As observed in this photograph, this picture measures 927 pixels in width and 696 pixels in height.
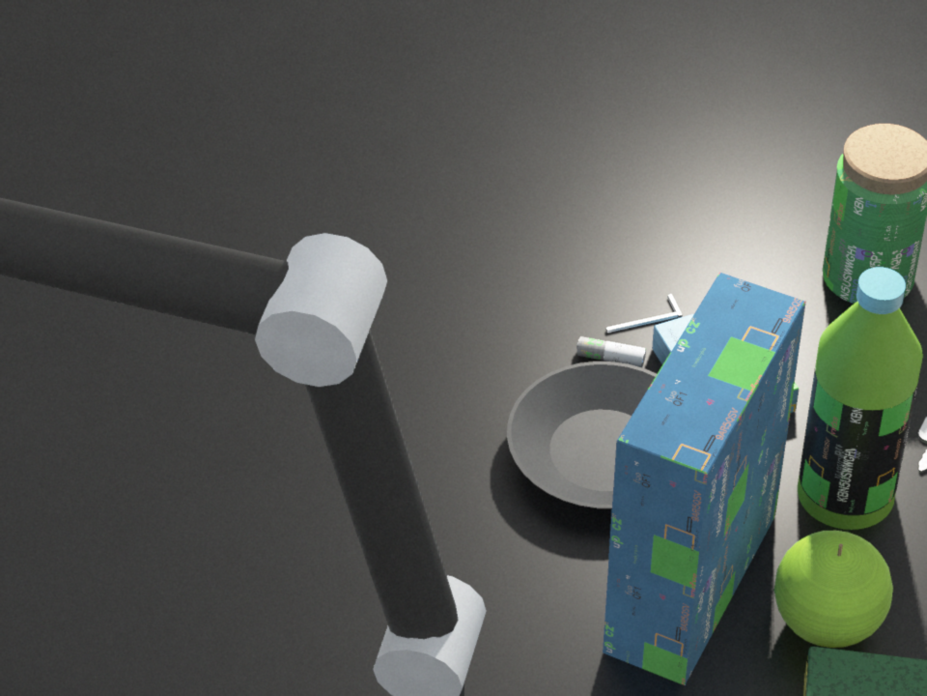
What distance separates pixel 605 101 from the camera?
1997mm

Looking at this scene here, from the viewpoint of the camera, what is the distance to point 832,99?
6.556 ft

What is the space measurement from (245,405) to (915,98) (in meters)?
0.638

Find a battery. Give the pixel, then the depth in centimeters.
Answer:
(610,351), 178.1 centimeters

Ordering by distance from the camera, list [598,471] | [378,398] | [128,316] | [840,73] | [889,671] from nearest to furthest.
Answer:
[378,398]
[889,671]
[598,471]
[128,316]
[840,73]

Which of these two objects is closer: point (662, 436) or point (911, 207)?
point (662, 436)

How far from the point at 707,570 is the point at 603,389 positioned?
25.9 cm

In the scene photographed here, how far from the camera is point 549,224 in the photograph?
1.894 meters

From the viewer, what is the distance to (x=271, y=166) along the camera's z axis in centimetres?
194.2

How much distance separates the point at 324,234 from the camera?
1263mm

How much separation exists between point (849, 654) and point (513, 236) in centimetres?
47.9

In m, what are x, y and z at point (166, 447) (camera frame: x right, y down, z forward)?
(-0.215, 0.072, 1.733)

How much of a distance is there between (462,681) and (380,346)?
433mm

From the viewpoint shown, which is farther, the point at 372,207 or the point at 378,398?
the point at 372,207

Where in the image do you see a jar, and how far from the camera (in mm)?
(877, 208), 1750 mm

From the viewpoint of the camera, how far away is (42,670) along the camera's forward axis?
159.7 cm

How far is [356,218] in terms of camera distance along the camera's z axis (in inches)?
74.76

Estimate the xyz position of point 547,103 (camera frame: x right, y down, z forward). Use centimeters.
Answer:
(7.0, -20.3, 199.5)

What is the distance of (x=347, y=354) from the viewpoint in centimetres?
123.7
